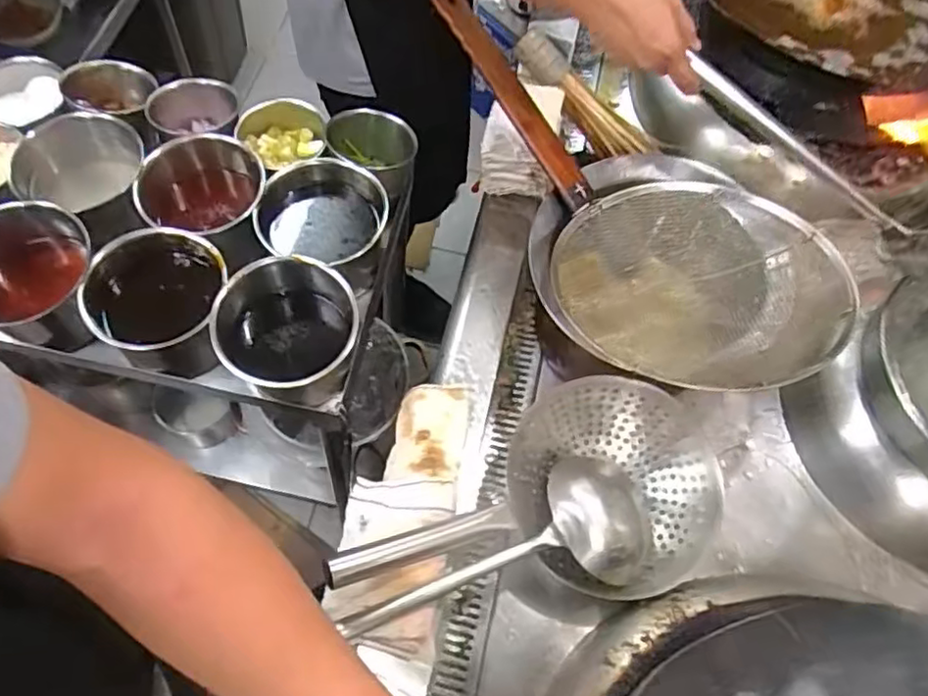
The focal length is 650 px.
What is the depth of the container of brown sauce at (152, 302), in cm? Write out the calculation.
Endpoints: (81, 283), (226, 282)
Real size: about 17.3 cm
Size in pixels = sqrt((226 - 81)^2 + (283 - 282)^2) = 145 px
Depth = focal length * real size / size in pixels = 650 * 17.3 / 145 = 77.6 cm
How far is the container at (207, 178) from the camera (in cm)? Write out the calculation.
Endpoints: (133, 184), (263, 184)
Real size: about 16.9 cm
Size in pixels = 263 - 133 = 130 px
Depth = focal length * real size / size in pixels = 650 * 16.9 / 130 = 84.5 cm
